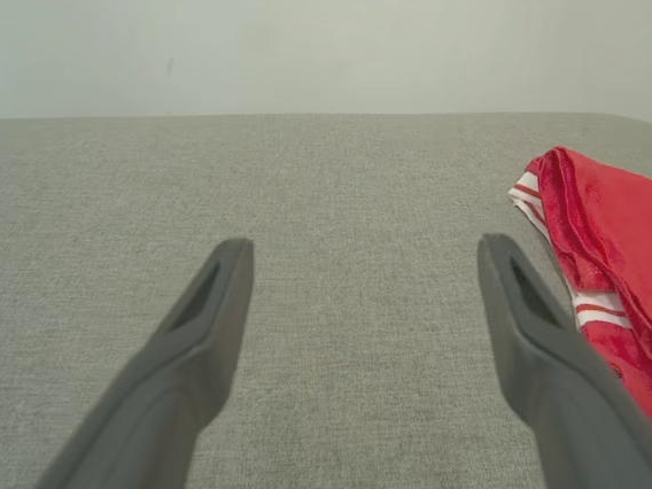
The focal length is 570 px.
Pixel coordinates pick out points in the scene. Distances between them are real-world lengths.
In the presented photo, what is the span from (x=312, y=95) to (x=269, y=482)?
0.504m

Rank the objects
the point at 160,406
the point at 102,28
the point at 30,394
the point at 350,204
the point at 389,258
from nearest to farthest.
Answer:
the point at 160,406, the point at 30,394, the point at 389,258, the point at 350,204, the point at 102,28

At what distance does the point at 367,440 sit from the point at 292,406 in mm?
33

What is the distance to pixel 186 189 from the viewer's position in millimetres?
353

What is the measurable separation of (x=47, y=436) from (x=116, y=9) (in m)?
0.502

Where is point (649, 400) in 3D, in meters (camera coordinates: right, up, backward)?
(0.125, -0.060, -0.205)

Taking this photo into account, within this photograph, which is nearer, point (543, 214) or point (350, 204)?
point (543, 214)

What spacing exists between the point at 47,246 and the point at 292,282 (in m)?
0.131

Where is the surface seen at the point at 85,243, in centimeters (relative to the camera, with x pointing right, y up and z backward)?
(-12.3, 0.1, -30.6)

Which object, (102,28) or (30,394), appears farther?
(102,28)

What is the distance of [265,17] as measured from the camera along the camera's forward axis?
1.955 ft

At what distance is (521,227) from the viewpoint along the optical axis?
31.4 cm

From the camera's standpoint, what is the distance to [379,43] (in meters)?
0.606

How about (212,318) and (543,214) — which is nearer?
(212,318)

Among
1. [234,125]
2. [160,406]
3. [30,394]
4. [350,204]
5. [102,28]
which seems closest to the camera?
[160,406]

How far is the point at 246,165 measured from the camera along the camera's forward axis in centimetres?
38.2

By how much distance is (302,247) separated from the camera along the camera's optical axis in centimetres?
30.0

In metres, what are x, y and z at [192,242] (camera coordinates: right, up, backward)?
(-0.069, 0.001, -0.305)

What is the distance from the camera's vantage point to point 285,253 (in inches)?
11.63

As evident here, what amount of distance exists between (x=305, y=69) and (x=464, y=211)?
35.7cm

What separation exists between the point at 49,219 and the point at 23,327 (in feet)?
0.283

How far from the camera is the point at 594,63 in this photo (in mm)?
609

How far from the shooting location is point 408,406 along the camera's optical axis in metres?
0.221
